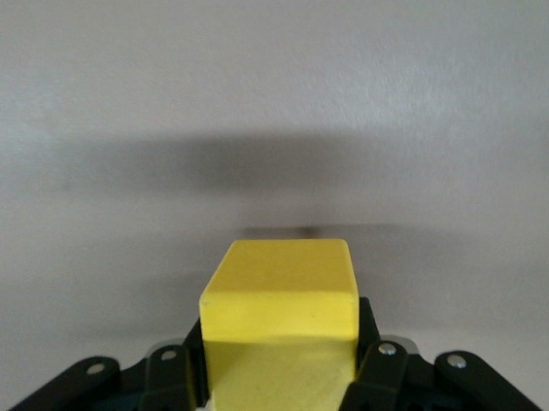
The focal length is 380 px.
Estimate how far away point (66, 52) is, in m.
0.18
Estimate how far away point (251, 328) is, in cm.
11.7
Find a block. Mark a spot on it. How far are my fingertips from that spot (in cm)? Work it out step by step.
Where the fingertips would meet: at (288, 316), depth ≈ 16.4 cm
Block: at (279, 301), depth ≈ 11.6 cm
Ahead = object depth − fingertip depth = 11.6 − 16.4 = -4.8 cm
Right of the fingertips ≈ 0.0 cm
Down from the fingertips ≈ -2.2 cm
Straight-line distance = √(ahead² + right² + down²) = √((-4.8)² + 0.0² + (-2.2)²) = 5.3 cm
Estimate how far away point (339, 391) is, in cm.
12.0
